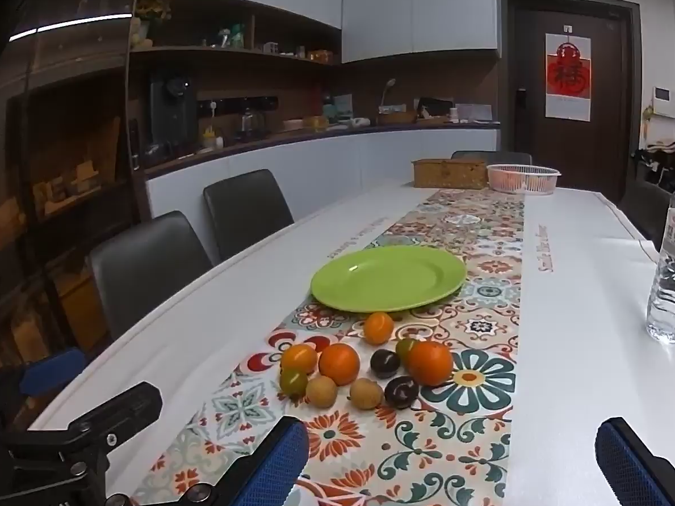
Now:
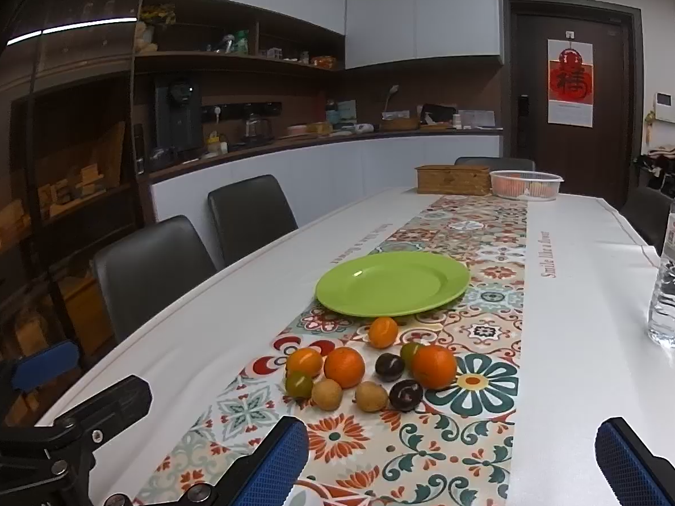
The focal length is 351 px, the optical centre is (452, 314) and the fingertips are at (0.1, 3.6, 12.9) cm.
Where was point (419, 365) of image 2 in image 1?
[414, 361]
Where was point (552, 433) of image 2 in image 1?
[550, 430]
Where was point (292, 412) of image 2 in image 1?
[287, 410]
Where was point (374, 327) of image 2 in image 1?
[370, 322]
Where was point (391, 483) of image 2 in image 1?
[386, 481]
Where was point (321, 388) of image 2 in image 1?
[316, 385]
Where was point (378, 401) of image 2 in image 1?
[374, 398]
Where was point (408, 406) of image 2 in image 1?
[403, 403]
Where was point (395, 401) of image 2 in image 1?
[391, 398]
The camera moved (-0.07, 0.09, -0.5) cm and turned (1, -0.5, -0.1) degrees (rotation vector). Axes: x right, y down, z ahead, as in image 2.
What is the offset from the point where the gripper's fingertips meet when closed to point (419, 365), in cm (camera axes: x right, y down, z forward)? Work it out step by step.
Same point in image 1: (414, 361)
Lens distortion: small
With the camera's turn undone = (414, 361) rotated by (-1, 0.5, 0.1) degrees = (417, 367)
Parallax in x = 417 - 419 = -2 px, too small to triangulate
Estimated depth: about 30.6 cm
Right of the camera = (x - centre x) * depth / focal length = (419 - 452) * 30.6 / 351 = -2.9 cm
Down from the camera = (y - centre y) * depth / focal length = (365 - 314) * 30.6 / 351 = 4.4 cm
From the fingertips = (right, down, depth) - fingertips = (-2.9, 4.4, 30.6) - (0.1, 3.6, 12.9) = (-3.0, 0.8, 17.7) cm
Between the fingers? no
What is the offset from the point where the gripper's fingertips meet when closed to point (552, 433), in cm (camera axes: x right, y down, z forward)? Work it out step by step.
Same point in image 1: (550, 430)
Lens distortion: small
With the camera's turn undone = (550, 430) rotated by (-1, 0.5, 0.1) degrees = (554, 437)
Parallax in y = 437 - 433 = 4 px, too small to triangulate
Estimated depth: about 26.8 cm
Right of the camera: about 8.2 cm
Down from the camera: about 9.8 cm
From the fingertips = (right, down, depth) - fingertips = (8.2, 9.8, 26.8) - (0.1, 3.6, 12.9) = (8.1, 6.2, 13.9) cm
Between the fingers? no
